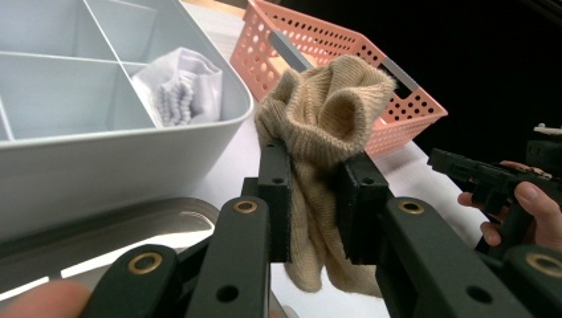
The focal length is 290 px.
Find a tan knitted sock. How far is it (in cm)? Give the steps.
Position in the image: (321, 109)
Endpoints: (311, 291), (327, 65)
Size in the image = √((327 - 311)² + (291 - 65)²) = 227 px
True size ≈ 7.9 cm
Distance from the camera = focal length · true size / size in the image = 290 · 7.9 / 227 = 10.1 cm
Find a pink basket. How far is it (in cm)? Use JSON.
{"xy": [322, 40], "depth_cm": 45.6}
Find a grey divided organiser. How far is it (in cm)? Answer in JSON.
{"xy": [90, 162], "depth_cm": 12.4}
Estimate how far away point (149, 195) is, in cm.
17.9
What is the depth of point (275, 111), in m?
0.106
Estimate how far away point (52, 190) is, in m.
0.124
